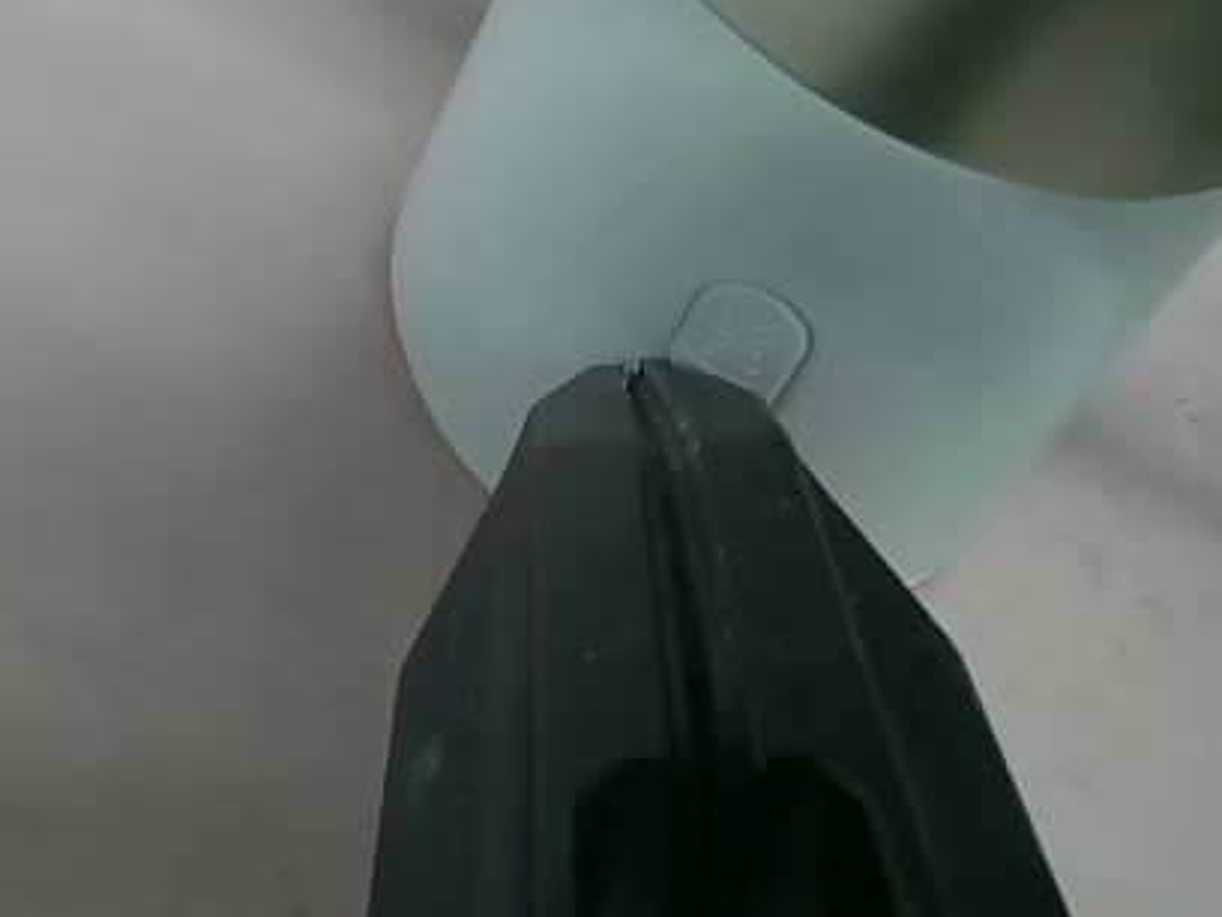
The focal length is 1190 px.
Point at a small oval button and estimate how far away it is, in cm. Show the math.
Location: (747, 331)
Endpoints: (686, 311), (803, 364)
Span in the image = √((803 - 686)² + (364 - 311)²) = 128 px
Real span ≈ 1.1 cm
Distance = focal length × real span / span in the image = 1190 × 1.1 / 128 = 10.2 cm
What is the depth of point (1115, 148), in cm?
8.7
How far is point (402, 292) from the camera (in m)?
0.132
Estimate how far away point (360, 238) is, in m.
0.147
